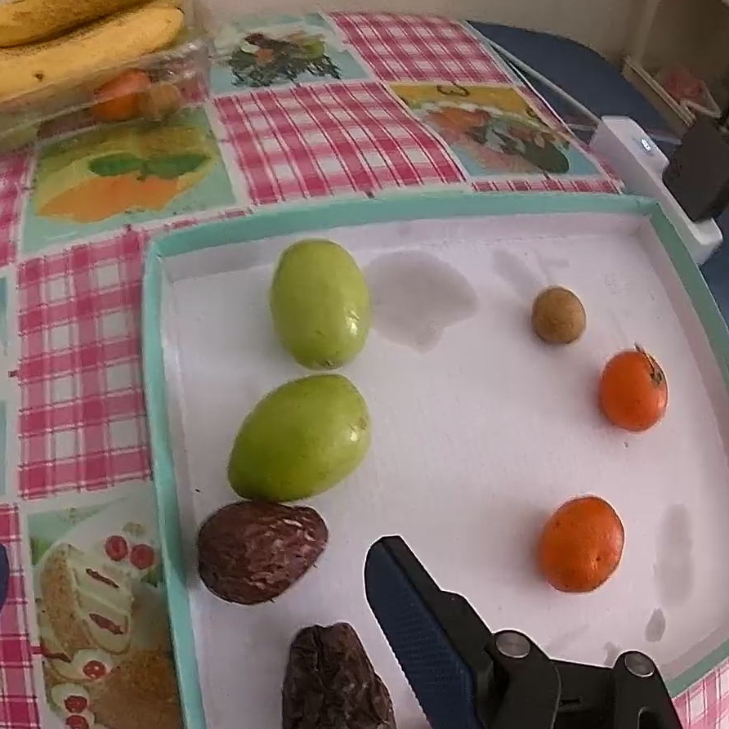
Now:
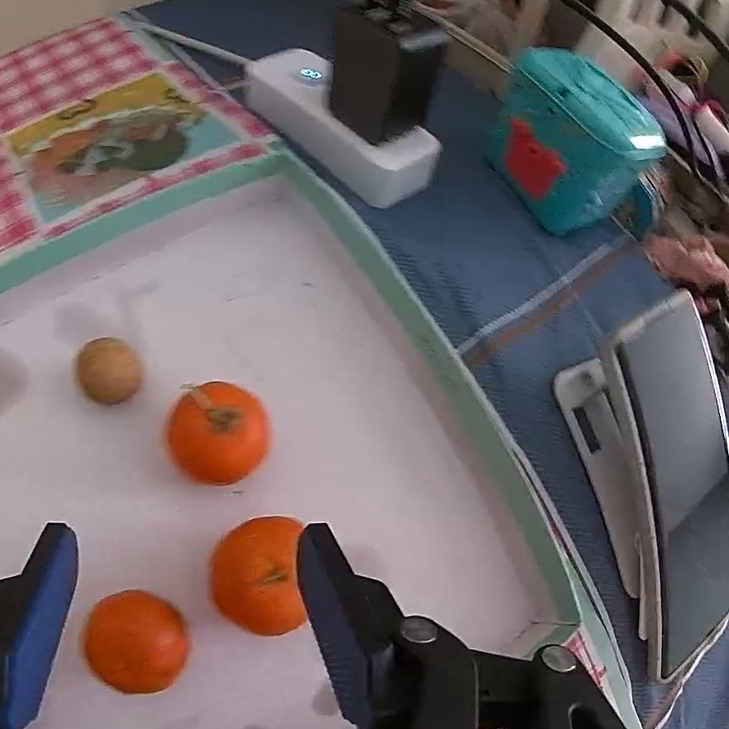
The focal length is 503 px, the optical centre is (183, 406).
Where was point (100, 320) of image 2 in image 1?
[530, 274]
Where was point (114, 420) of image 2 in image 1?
[549, 357]
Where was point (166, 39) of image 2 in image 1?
[509, 60]
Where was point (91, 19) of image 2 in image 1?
[434, 13]
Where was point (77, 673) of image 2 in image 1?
[511, 570]
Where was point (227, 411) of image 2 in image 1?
[658, 373]
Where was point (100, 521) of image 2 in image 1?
[541, 438]
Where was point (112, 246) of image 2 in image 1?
[544, 218]
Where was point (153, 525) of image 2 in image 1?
[575, 452]
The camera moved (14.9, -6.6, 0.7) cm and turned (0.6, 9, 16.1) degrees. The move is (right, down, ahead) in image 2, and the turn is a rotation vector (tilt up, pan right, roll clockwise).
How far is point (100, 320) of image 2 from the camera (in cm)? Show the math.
Same point in image 1: (530, 274)
Lens distortion: too large to triangulate
Depth by eye ~ 21.3 cm
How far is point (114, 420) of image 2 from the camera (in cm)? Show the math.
Same point in image 1: (549, 357)
Lens distortion: too large to triangulate
Depth by eye ~ 19.7 cm
